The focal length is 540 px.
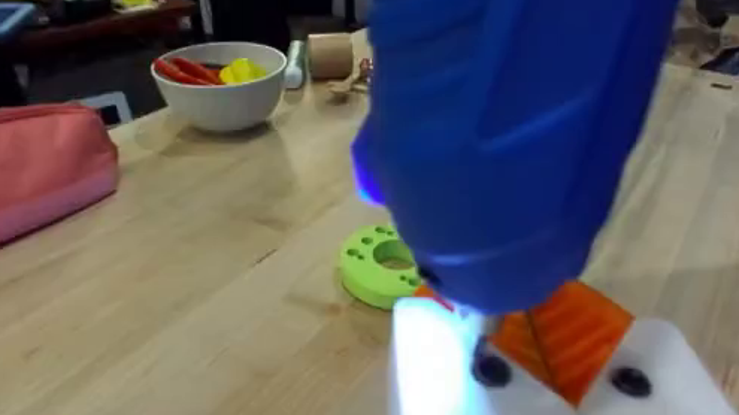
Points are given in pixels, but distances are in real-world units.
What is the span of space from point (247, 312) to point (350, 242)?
9.8 cm

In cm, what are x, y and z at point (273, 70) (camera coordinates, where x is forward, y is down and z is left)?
(66.8, -16.5, 11.5)

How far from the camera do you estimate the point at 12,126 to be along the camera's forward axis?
18.93 inches

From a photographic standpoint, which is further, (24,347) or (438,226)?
(24,347)

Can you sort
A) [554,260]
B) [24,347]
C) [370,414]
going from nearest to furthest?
[554,260]
[370,414]
[24,347]

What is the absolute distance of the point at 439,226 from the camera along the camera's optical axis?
11.0 cm

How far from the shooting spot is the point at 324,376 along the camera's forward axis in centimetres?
35.2

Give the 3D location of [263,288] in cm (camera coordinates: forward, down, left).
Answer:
(42.3, 6.4, 8.3)

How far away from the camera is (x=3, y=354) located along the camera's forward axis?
36.6cm

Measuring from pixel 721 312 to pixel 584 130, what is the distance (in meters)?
0.399

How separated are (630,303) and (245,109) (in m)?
0.436

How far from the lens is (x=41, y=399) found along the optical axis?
0.336 m

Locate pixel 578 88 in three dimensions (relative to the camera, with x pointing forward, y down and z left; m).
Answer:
(0.090, -0.019, -0.034)

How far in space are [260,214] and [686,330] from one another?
363 millimetres

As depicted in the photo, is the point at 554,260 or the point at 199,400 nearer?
the point at 554,260

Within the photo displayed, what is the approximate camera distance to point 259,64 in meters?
0.680

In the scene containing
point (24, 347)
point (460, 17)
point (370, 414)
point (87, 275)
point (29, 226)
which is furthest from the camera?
point (29, 226)

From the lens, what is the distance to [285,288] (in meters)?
0.423

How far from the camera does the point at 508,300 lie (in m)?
0.119

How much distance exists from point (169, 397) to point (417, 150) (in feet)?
0.989

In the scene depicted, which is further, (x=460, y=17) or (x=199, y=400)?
(x=199, y=400)

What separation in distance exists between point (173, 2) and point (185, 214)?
1.280 m

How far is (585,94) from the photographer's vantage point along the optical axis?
3.56 inches
